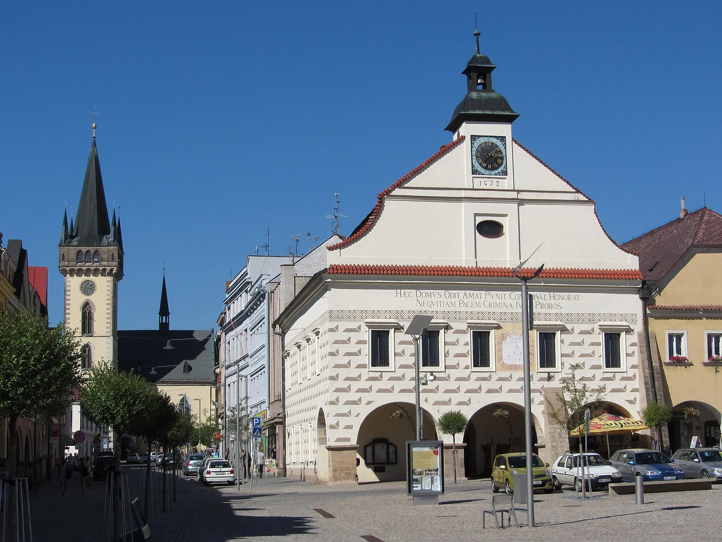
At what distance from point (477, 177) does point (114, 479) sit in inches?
1197

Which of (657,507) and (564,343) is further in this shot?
(564,343)

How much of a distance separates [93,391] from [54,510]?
14830 mm

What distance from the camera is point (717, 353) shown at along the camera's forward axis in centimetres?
4733

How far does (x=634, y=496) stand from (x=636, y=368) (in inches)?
586

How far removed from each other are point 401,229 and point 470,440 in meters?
11.0

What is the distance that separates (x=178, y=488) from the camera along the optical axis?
49.8m

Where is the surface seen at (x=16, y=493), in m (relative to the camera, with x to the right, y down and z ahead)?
(-6.42, 4.14, 19.11)

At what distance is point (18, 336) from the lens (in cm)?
2445

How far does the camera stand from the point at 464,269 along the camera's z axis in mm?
45978

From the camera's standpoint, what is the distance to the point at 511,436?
48608 millimetres

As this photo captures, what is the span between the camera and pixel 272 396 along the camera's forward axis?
7385cm

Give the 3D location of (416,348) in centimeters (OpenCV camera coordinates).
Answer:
(186, 258, 3444)

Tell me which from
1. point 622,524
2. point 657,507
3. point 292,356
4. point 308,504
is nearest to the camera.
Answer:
point 622,524

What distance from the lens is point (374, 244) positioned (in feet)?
150

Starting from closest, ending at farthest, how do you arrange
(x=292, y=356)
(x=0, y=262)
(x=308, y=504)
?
1. (x=308, y=504)
2. (x=0, y=262)
3. (x=292, y=356)

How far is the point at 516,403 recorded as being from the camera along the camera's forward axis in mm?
45354

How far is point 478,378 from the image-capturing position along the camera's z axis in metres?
45.3

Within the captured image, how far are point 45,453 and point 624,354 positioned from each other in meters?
41.6

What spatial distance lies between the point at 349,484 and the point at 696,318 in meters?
17.6

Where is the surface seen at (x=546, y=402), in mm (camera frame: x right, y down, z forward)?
(8172, 5790, 45404)

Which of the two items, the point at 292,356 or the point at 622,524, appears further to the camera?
the point at 292,356
